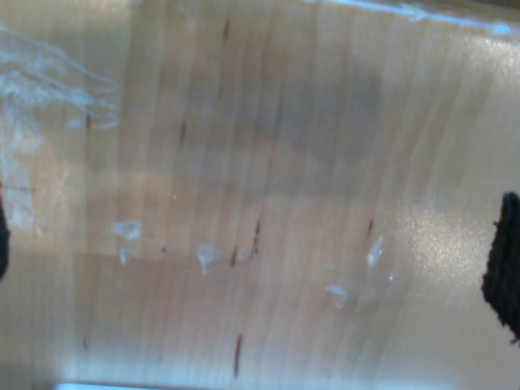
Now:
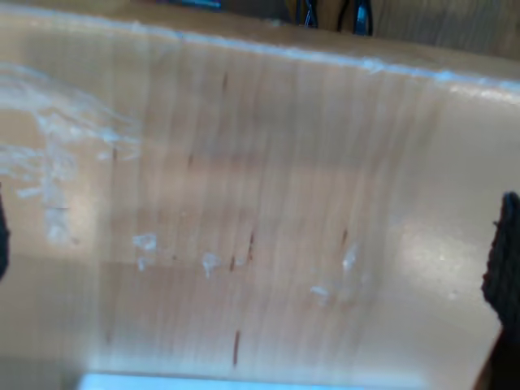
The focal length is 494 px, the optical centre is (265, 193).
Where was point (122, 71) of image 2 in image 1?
[95, 14]
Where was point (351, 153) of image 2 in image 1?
[381, 125]
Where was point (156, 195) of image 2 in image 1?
[141, 174]
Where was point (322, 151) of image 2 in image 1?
[346, 121]
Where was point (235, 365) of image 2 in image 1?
[236, 375]
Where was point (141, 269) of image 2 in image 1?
[124, 263]
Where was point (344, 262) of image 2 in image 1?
[369, 257]
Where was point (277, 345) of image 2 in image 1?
[285, 353]
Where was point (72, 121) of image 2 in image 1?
[35, 79]
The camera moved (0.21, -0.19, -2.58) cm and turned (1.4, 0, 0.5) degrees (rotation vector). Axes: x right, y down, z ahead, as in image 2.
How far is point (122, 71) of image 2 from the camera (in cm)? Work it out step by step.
In image 1: (95, 14)
Lens distortion: small
Without the rotation = (95, 14) rotated by (-1.4, 0, -0.5) degrees = (95, 29)
Shift in y = 29 - 71 = -42 px
Pixels from centre = 29 - 193 = -164 px
Depth = (focal length * move down - pixels from centre * move ahead) / shift = (494 * (-0.19) - (-164) * (-2.58)) / (-42) = (-93.86 - 423.12) / (-42) = -516.98 / (-42) = 12.3 cm
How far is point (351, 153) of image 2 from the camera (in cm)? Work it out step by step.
In image 1: (381, 125)
Lens distortion: small
Without the rotation = (381, 125) rotated by (-1.4, 0, -0.5) degrees = (380, 136)
Shift in x = 380 - 351 = 29 px
Pixels from centre = 380 - 265 = 115 px
Depth = (focal length * move right - pixels from centre * move ahead) / shift = (494 * 0.21 - 115 * (-2.58)) / 29 = (103.74 - (-296.7)) / 29 = 400.44 / 29 = 13.8 cm
